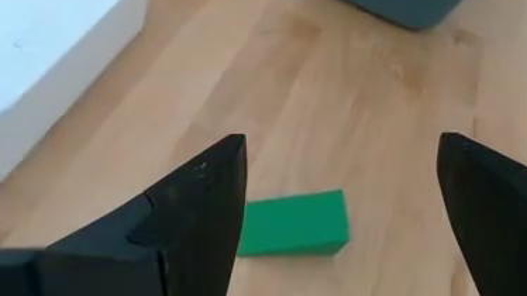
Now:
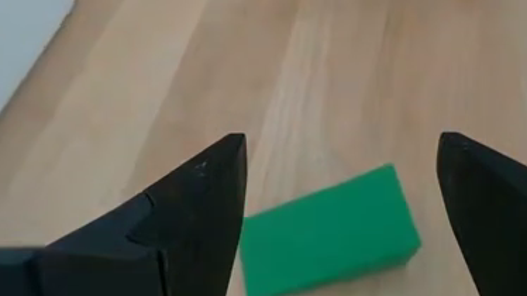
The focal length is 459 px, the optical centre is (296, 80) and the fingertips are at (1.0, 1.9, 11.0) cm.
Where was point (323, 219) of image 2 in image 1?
[293, 213]
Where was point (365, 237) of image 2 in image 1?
[317, 229]
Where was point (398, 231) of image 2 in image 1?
[337, 230]
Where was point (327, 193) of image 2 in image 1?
[297, 199]
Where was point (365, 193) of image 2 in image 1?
[320, 204]
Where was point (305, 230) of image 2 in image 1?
[281, 217]
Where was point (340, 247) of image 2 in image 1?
[300, 232]
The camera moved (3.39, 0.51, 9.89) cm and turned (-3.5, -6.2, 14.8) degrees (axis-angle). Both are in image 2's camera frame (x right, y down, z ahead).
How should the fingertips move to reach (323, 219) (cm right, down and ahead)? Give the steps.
In image 1: (293, 213)
Lens distortion: small
Corrected for the turn = (293, 213) rotated by (3.5, 6.2, -14.8) degrees = (372, 174)
Disparity in x = 372 - 323 = 49 px
Pixels from centre = 372 - 296 = 76 px
Depth = (focal length * move right - pixels from centre * move ahead) / disparity = (459 * 3.39 - 76 * 9.89) / 49 = (1556.01 - 751.64) / 49 = 804.37 / 49 = 16.4 cm
Right of the camera = (x - centre x) * depth / focal length = (323 - 296) * 16.4 / 459 = 1.0 cm
Down from the camera = (y - centre y) * depth / focal length = (219 - 80) * 16.4 / 459 = 5.0 cm
Offset = (right, down, depth) - fingertips = (1.0, 5.0, 16.4) - (1.0, 1.9, 11.0) = (0.0, 3.1, 5.4) cm
Between the fingers? no
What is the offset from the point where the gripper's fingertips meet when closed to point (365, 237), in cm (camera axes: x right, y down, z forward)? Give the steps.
In image 1: (317, 229)
Lens distortion: small
Corrected for the turn = (317, 229) rotated by (3.5, 6.2, -14.8) degrees = (400, 184)
Disparity in y = 184 - 237 = -53 px
Pixels from centre = 184 - 80 = 104 px
Depth = (focal length * move down - pixels from centre * move ahead) / disparity = (459 * 0.51 - 104 * 9.89) / (-53) = (234.09 - 1028.56) / (-53) = -794.47 / (-53) = 15.0 cm
Right of the camera = (x - centre x) * depth / focal length = (365 - 296) * 15.0 / 459 = 2.3 cm
Down from the camera = (y - centre y) * depth / focal length = (237 - 80) * 15.0 / 459 = 5.1 cm
Offset = (right, down, depth) - fingertips = (2.3, 5.1, 15.0) - (1.0, 1.9, 11.0) = (1.3, 3.2, 4.0) cm
Between the fingers? no
